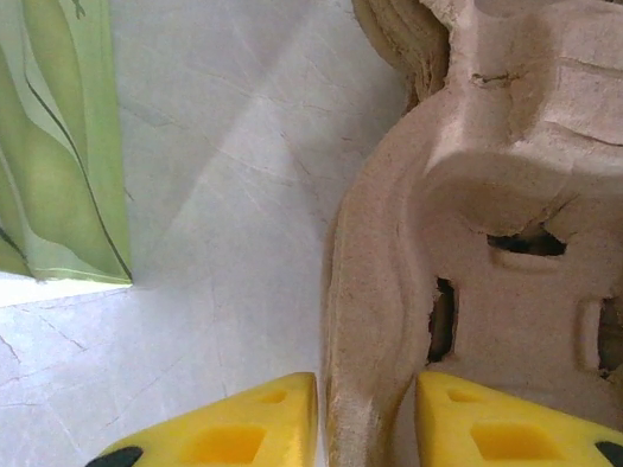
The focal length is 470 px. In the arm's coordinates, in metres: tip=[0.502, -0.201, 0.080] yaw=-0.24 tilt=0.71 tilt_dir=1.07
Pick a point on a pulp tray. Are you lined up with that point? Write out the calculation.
Pulp tray: at (523, 173)
Where the gripper would land if it went straight down: (366, 398)
Offset right in the picture ≈ 0.033 m
Offset up in the picture ≈ 0.046 m
Picture right, in the arm's axes = (cos(yaw), sin(yaw)) = (cos(-0.24), sin(-0.24)) = (0.971, -0.238)
Picture up, in the arm's axes = (-sin(yaw), cos(yaw)) = (0.238, 0.971)
Move = offset right · picture right + offset up · picture up = 0.033 · (0.971, -0.238) + 0.046 · (0.238, 0.971) = (0.043, 0.037) m
Target = tip + move = (0.502, -0.201) + (0.043, 0.037) = (0.545, -0.164) m
Distance to move = √(0.043² + 0.037²) = 0.057 m
Lined up (within 0.02 m)? 0.057 ≥ 0.02, so no
